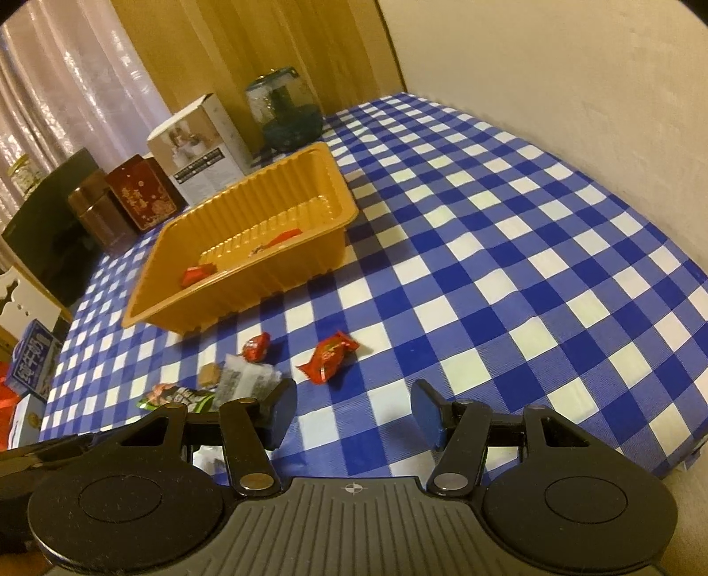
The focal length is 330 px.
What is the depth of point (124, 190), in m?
0.535
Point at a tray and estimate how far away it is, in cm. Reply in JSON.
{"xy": [303, 191], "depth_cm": 42.4}
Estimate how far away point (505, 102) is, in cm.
37.1
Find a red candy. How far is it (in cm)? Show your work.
Location: (325, 360)
Edge pixels: (308, 378), (347, 335)
Apparent size = sqrt((347 - 308)^2 + (378 - 335)^2) = 58 px
Physical size ≈ 4.2 cm
Depth = focal length * physical size / apparent size = 330 * 4.2 / 58 = 23.9 cm
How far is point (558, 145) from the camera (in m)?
0.318
